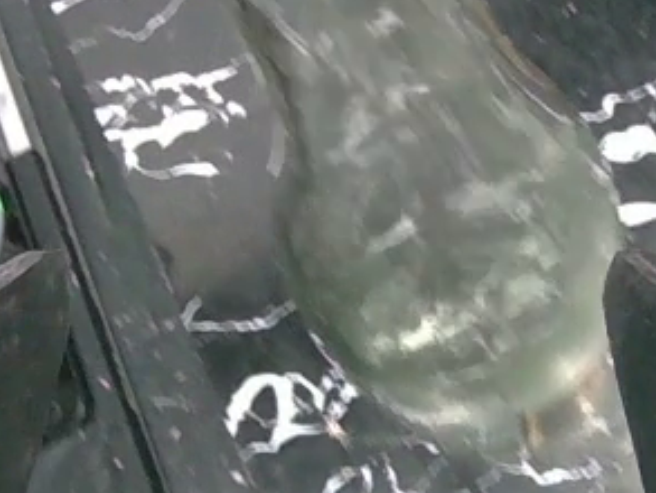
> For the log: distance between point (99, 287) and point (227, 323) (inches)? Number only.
2.3
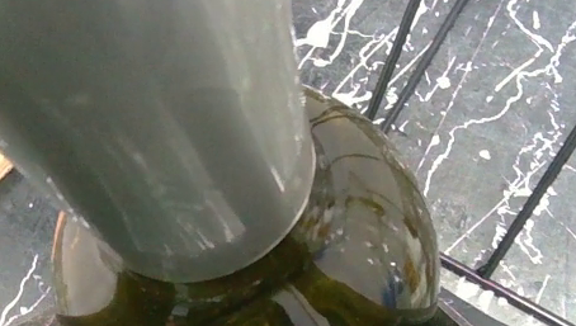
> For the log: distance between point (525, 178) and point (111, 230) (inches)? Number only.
10.3
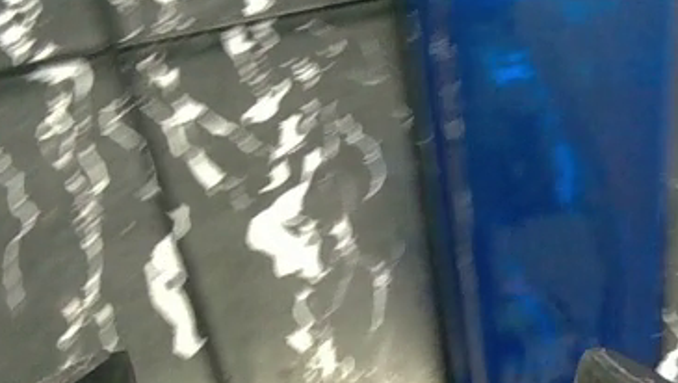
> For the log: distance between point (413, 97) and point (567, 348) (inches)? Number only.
6.2
